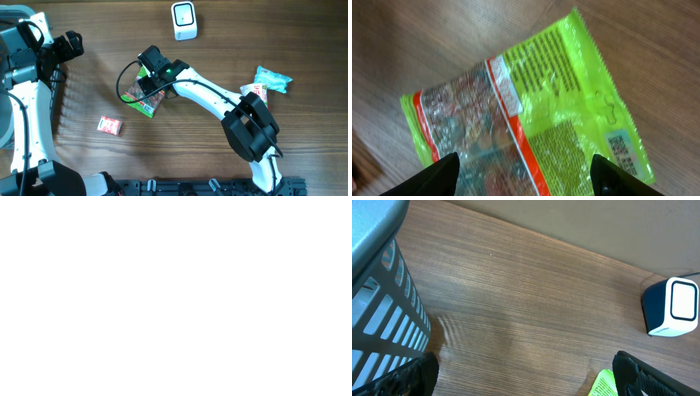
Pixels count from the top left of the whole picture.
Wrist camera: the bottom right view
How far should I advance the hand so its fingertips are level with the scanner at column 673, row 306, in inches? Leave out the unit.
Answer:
10.1
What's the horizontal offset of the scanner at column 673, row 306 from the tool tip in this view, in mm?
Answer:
right by 313
